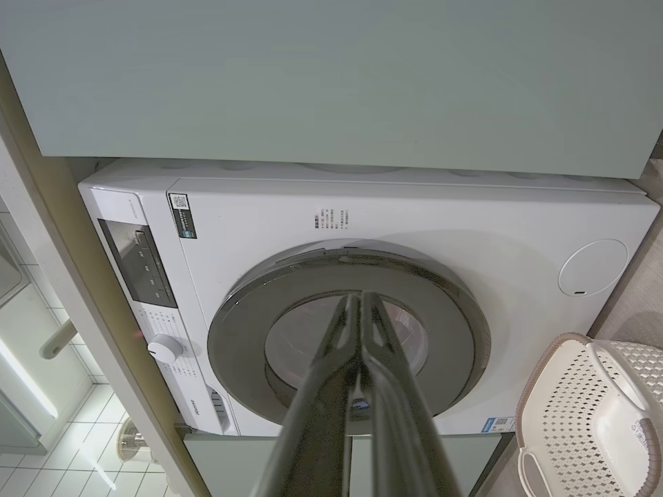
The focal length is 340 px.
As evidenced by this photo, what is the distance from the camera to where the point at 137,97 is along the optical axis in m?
0.403

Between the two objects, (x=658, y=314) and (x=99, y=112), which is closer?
(x=99, y=112)

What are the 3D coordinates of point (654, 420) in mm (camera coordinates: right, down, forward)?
(355, 191, 331)

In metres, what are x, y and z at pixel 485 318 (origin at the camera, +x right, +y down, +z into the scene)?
(0.241, 0.111, 0.509)

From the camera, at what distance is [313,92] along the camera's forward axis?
38.1 cm

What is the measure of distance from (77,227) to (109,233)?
48 mm

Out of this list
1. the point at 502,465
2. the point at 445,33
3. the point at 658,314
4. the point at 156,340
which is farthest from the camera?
the point at 502,465

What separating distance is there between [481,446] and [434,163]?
75.5cm

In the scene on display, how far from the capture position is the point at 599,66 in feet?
1.164

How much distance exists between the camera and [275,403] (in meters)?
0.674

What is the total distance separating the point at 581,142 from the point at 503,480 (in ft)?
3.484

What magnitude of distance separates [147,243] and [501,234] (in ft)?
1.713

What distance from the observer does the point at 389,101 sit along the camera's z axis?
1.257ft

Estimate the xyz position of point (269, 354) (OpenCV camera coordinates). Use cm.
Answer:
(-11.4, 19.8, 63.4)

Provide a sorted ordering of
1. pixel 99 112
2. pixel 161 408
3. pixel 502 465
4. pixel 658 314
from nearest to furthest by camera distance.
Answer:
pixel 99 112 < pixel 658 314 < pixel 161 408 < pixel 502 465

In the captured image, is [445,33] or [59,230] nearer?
[445,33]

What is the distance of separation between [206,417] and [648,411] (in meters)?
0.796

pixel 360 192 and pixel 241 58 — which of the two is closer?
pixel 241 58

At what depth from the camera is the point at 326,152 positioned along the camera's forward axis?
416 mm

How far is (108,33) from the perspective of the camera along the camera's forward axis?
0.369 metres

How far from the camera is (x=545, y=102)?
0.378 m

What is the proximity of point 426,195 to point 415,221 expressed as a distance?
3.8cm

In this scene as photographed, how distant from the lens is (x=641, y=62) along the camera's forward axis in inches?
13.78
